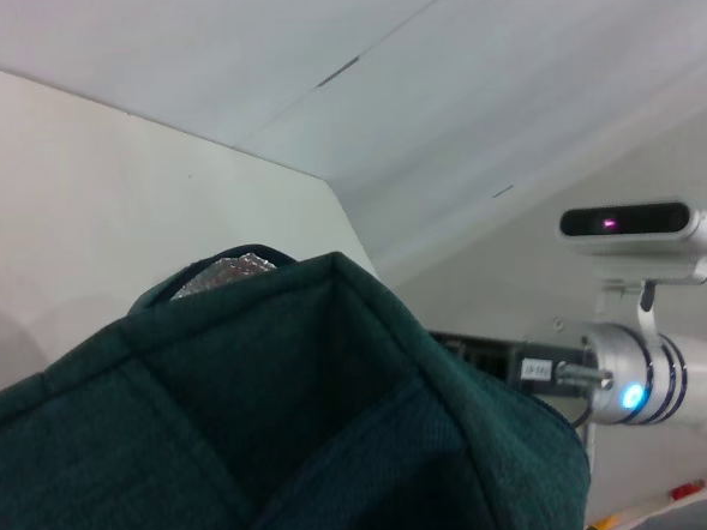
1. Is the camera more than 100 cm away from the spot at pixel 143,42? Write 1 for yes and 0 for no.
0
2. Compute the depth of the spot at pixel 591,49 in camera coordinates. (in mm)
819 mm
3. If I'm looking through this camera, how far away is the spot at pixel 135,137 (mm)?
532 mm
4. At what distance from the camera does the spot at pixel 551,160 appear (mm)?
1219 mm
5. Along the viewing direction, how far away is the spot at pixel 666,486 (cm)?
135.7 cm
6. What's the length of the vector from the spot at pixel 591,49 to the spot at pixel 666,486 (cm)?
89.0 cm
